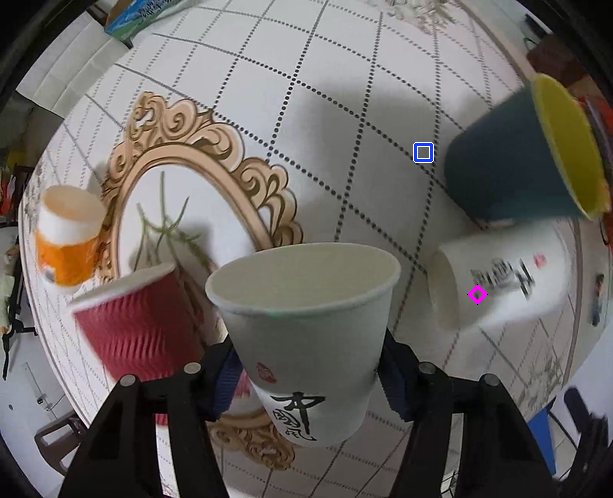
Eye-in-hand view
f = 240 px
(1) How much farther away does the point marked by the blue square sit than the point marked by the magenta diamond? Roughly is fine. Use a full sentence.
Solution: Depth-wise, the point marked by the blue square exceeds the point marked by the magenta diamond by 5 cm.
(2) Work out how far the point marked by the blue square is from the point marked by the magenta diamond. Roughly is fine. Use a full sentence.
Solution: The direct distance between the point marked by the blue square and the point marked by the magenta diamond works out to 11 cm.
